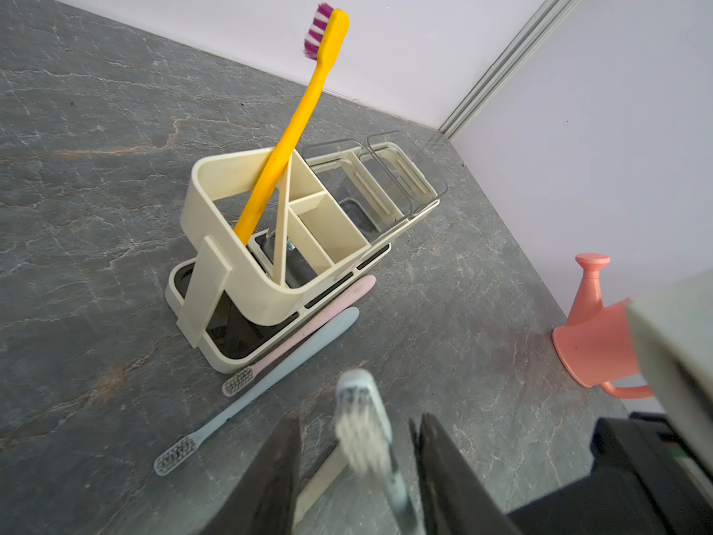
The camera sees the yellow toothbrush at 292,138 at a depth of 17 cm.
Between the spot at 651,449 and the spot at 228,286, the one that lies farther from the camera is the spot at 228,286.
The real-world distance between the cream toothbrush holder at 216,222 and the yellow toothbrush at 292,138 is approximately 7 cm.
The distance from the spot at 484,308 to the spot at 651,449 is 36 cm.
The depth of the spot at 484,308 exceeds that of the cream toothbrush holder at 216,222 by 30 cm.
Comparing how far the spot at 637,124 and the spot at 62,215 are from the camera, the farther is the spot at 637,124.
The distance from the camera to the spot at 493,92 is 69 cm.
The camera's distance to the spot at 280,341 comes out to 24 cm.
